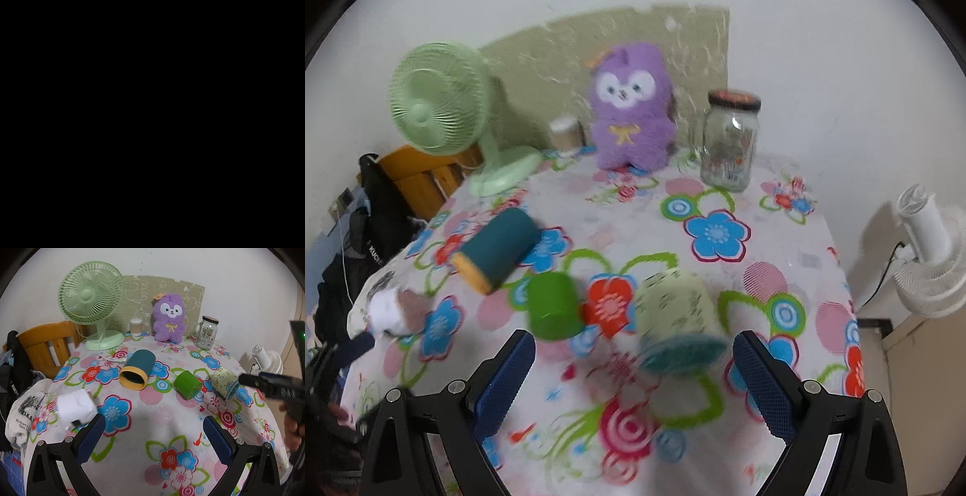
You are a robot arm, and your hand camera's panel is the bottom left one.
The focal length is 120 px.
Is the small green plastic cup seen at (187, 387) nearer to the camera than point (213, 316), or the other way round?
the small green plastic cup seen at (187, 387)
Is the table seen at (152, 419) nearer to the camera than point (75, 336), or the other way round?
the table seen at (152, 419)
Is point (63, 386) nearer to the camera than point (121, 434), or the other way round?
point (121, 434)
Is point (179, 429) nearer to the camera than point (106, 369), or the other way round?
point (179, 429)
